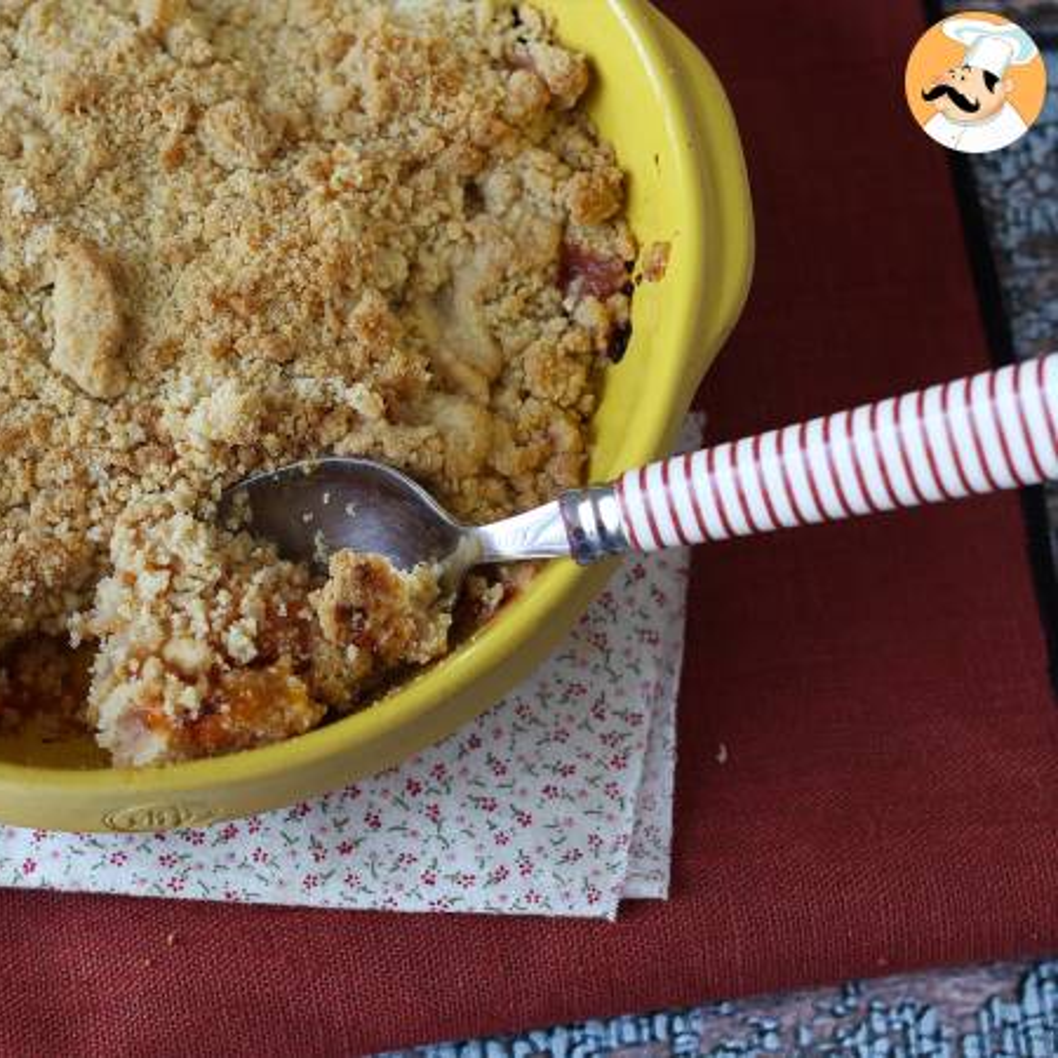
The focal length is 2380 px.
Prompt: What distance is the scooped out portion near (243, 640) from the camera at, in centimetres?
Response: 51.1 cm

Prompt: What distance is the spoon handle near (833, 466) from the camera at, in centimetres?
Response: 47.6 cm

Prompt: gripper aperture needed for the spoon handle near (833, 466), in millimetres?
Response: 19 mm

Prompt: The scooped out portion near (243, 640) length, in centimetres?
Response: 8.1 cm

